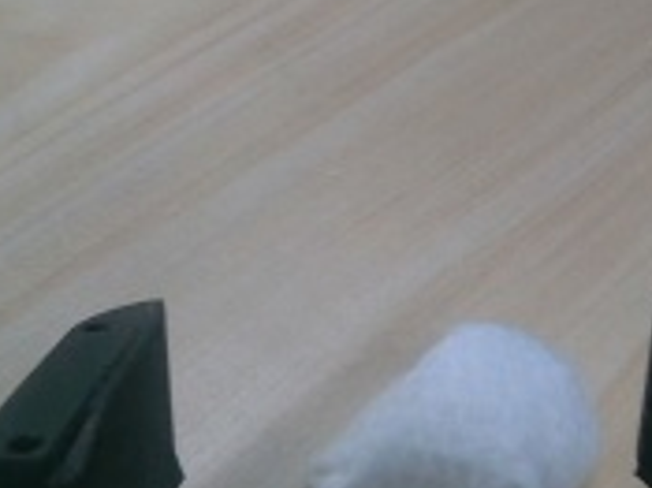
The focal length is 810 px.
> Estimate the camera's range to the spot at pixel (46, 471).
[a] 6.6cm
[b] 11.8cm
[a]
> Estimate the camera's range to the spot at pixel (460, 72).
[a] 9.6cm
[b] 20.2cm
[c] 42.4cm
[b]
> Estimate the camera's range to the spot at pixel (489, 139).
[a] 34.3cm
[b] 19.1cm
[b]
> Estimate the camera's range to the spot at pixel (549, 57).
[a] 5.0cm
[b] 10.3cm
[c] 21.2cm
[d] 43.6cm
[c]
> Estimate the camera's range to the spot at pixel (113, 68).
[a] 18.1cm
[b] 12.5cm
[a]
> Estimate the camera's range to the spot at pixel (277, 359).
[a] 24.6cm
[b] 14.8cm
[b]
